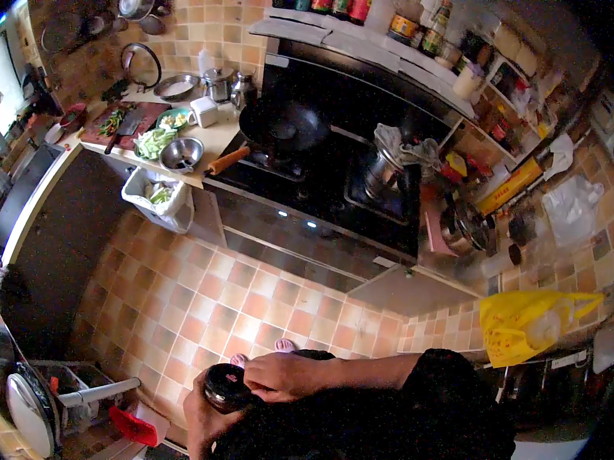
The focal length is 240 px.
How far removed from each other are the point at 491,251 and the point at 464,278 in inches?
7.54

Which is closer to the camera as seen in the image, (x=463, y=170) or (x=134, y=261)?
(x=463, y=170)

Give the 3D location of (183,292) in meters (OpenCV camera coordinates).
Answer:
(-0.735, 0.373, 1.245)

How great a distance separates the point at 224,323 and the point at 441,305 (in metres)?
1.336

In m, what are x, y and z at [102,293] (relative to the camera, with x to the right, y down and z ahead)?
(-1.245, 0.387, 1.007)

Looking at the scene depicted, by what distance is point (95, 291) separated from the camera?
3.169ft

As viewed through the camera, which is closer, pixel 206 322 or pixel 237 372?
pixel 237 372

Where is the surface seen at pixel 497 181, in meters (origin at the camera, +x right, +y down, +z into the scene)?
(0.920, -0.238, 0.843)

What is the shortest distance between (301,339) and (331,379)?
1114mm

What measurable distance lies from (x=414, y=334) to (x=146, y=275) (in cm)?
168.5

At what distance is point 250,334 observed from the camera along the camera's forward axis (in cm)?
126.8

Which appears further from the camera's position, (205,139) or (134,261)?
(134,261)

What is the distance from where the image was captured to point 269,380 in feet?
0.977

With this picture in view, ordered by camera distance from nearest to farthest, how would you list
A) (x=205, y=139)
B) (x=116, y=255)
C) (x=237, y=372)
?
1. (x=237, y=372)
2. (x=205, y=139)
3. (x=116, y=255)

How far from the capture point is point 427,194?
2.883 feet

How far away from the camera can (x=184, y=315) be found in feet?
3.959

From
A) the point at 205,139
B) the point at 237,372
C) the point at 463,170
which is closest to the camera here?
the point at 237,372

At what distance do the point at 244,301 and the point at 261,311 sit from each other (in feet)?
0.391

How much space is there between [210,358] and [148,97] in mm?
1474

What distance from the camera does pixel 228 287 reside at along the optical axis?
1.336 metres

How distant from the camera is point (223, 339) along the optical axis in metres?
1.201

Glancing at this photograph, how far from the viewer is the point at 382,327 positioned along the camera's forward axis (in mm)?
1432

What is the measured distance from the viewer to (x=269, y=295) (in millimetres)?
1397
